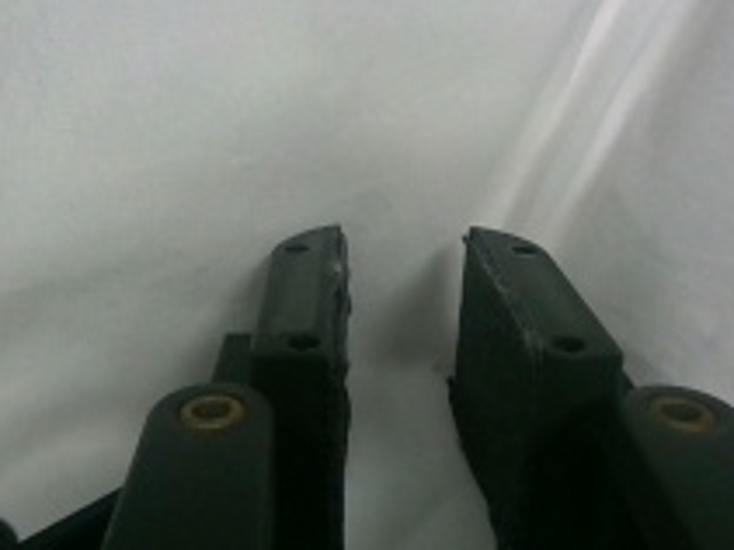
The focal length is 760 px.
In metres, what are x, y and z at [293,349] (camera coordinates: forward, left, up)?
(0.078, 0.008, -0.008)

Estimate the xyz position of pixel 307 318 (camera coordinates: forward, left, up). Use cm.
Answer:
(8.3, 0.7, -0.5)

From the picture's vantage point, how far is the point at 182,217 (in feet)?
0.384

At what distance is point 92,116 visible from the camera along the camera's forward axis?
4.67 inches

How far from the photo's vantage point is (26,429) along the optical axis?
0.114 meters

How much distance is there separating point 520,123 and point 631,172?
0.024 meters

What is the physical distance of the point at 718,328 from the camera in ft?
0.428

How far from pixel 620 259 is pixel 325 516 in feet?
0.259

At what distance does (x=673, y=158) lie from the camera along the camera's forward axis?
0.142 meters

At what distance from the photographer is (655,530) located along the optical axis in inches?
2.46

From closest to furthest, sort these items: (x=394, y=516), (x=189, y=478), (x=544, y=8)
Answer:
(x=189, y=478) < (x=394, y=516) < (x=544, y=8)

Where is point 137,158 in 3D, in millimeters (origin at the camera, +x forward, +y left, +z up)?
(117, 36, 18)

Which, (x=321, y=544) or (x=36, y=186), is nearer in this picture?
(x=321, y=544)

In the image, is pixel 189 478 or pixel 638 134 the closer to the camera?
pixel 189 478

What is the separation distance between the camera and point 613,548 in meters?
0.071

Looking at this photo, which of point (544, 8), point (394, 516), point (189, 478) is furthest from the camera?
point (544, 8)

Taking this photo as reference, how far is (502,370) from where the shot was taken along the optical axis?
8.5 cm

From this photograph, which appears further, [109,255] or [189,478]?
[109,255]

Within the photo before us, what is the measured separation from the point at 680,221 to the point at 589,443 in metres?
0.073

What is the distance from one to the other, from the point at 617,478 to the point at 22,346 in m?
0.090

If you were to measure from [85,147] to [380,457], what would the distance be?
66 millimetres

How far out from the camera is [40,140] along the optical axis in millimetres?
117
